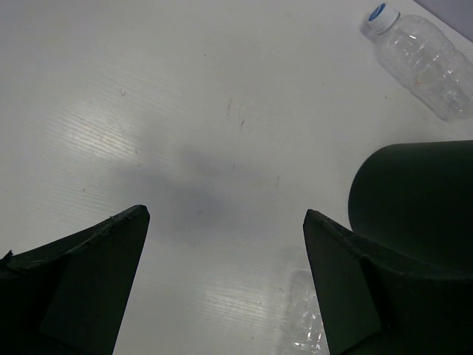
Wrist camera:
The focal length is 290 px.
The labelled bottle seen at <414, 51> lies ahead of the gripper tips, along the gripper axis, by 29.9cm.
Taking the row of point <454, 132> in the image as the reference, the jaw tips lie below it.
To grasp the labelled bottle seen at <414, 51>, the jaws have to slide right.
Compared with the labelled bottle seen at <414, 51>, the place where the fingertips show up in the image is lower.
